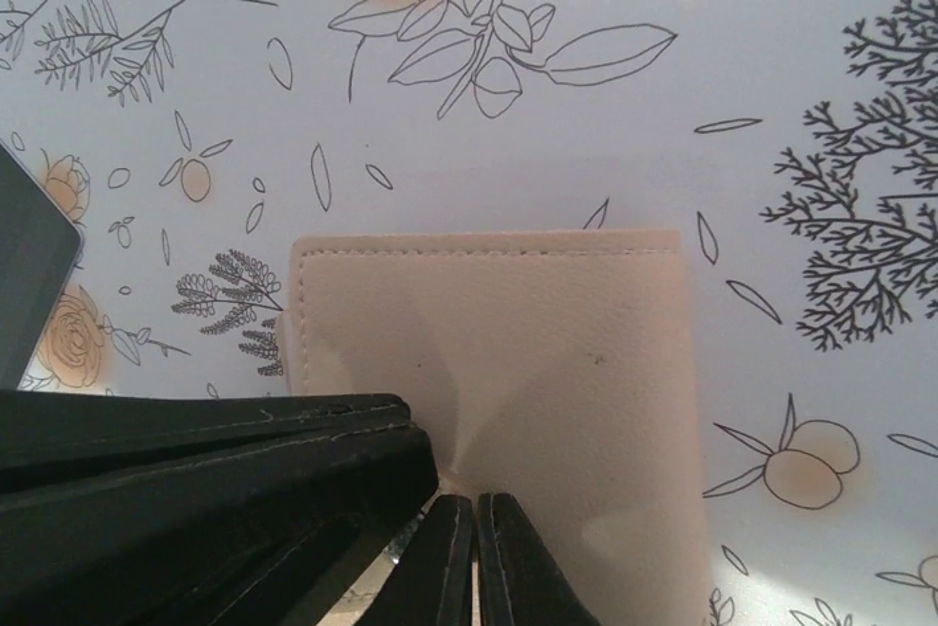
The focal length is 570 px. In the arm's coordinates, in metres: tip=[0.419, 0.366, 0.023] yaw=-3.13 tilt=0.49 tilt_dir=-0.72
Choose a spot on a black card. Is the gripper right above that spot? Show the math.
Black card: at (4, 244)
Where the gripper would land: (511, 492)
Gap right in the picture ~ -0.150 m
Gap up in the picture ~ 0.050 m
Picture right, in the arm's axes = (cos(yaw), sin(yaw)) = (cos(-3.13), sin(-3.13)) = (-1.000, -0.012)
Picture up, in the arm's axes = (-sin(yaw), cos(yaw)) = (0.012, -1.000)
Move = gap right * picture right + gap up * picture up = -0.150 * (-1.000, -0.012) + 0.050 * (0.012, -1.000) = (0.151, -0.048) m
Goal = tip + move = (0.419, 0.366) + (0.151, -0.048) = (0.570, 0.318) m
Distance to move = sqrt(0.151**2 + (-0.048)**2) = 0.158 m
Lined up (within 0.02 m)? 0.158 >= 0.02, so no
